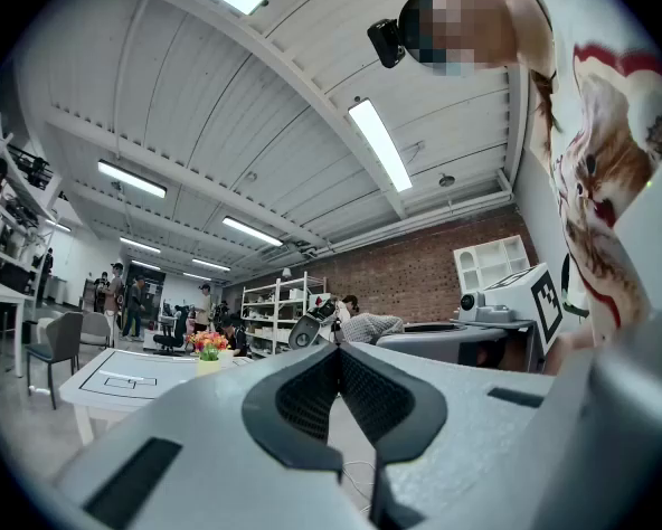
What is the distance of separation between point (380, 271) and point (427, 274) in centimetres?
87.6

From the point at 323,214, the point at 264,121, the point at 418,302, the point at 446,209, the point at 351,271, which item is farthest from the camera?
the point at 351,271

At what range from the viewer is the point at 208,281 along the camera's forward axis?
5630mm

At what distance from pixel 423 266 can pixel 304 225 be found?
8.047 ft

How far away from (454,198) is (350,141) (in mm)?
2163

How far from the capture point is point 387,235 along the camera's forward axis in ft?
9.946

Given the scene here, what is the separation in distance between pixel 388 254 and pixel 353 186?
4.780ft

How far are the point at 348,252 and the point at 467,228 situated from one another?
240.1 cm

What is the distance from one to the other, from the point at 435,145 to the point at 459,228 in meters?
1.478

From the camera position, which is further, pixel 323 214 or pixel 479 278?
pixel 323 214

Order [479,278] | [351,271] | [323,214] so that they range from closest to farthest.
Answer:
[479,278], [323,214], [351,271]

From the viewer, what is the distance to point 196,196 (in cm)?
243.1

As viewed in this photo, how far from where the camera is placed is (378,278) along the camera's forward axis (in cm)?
316.4

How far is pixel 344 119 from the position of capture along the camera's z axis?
1.421 m

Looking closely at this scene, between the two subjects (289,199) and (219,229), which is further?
(219,229)

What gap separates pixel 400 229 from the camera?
2832 mm

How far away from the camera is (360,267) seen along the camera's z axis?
3.471 m

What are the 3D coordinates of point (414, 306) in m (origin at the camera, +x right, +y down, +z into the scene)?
(1.397, 0.714, 2.629)

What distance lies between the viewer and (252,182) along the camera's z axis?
228.8cm

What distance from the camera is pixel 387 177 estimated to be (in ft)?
7.012

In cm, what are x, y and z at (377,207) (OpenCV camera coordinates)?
(83.2, -103.6, 287.4)

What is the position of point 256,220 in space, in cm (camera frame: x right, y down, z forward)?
(-155.7, -91.8, 331.0)
